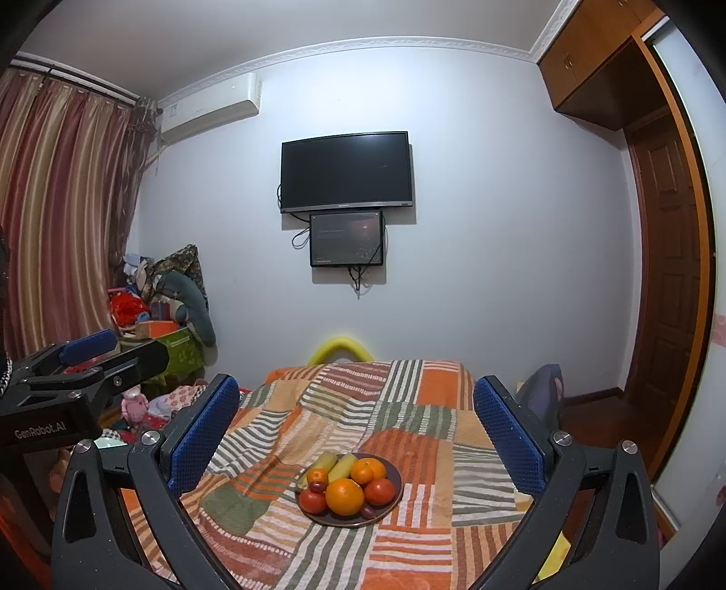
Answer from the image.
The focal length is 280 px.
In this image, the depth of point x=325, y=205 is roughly 1.4 m.
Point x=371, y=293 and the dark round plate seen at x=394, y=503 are 1.2 m apart.
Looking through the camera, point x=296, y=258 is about 1.6 m away.
